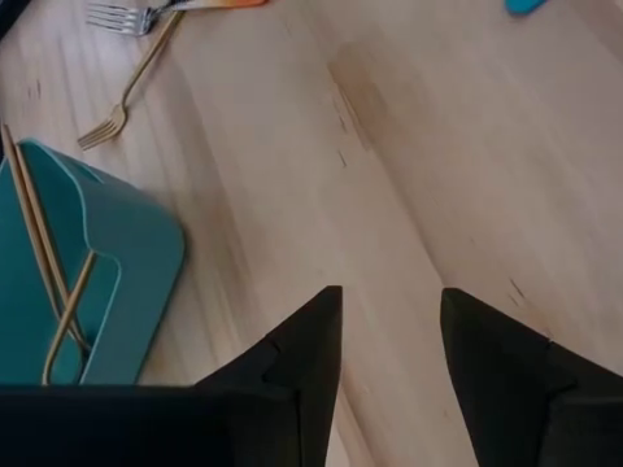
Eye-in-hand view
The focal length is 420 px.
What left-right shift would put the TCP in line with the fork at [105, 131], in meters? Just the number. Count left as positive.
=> +0.243
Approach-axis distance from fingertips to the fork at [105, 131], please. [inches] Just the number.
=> 11.5
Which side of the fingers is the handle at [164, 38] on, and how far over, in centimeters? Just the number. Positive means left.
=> +18.2
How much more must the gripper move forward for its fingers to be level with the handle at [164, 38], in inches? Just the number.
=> 11.9
